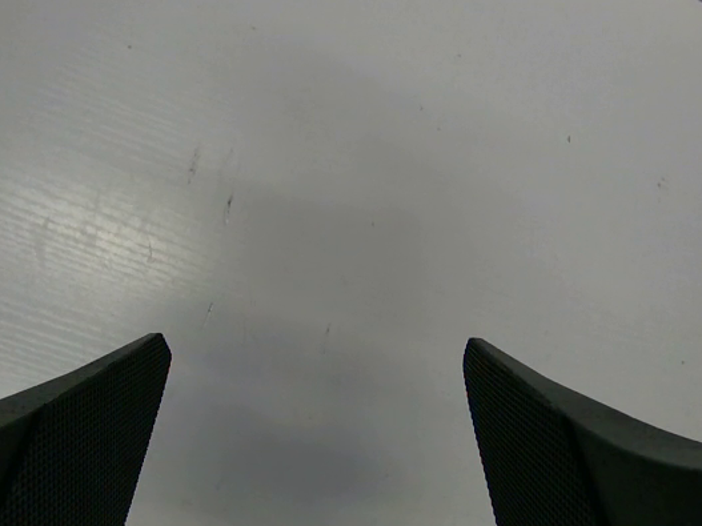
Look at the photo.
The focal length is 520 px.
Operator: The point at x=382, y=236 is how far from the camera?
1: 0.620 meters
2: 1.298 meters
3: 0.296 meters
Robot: 3
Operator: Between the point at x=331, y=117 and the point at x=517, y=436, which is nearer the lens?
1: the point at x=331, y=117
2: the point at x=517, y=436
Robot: 2
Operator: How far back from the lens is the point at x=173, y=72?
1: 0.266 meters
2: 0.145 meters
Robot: 1
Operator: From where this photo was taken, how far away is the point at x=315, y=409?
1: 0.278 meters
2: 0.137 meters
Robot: 1
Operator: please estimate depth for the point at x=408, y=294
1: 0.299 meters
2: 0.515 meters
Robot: 1
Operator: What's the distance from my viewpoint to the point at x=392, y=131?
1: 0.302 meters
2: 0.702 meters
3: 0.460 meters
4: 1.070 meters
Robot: 1
